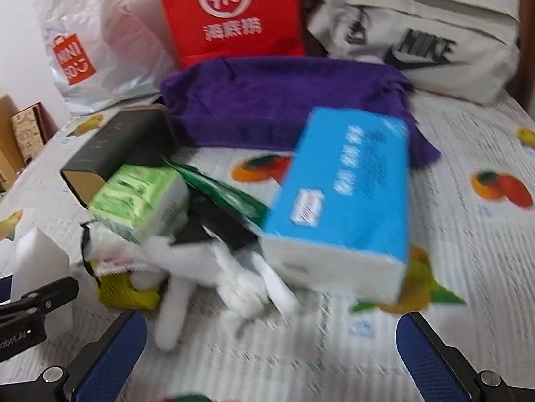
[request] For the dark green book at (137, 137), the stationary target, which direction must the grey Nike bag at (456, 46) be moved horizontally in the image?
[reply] left
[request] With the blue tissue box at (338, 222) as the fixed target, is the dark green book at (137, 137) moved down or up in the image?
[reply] down
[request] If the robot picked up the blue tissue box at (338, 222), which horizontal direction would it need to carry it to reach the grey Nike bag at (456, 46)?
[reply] right
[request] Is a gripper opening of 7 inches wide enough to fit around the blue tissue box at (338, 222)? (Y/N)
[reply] Y
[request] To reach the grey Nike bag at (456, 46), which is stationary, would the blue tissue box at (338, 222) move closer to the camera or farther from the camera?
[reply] farther
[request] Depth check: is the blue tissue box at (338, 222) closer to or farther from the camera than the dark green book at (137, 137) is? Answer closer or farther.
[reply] closer
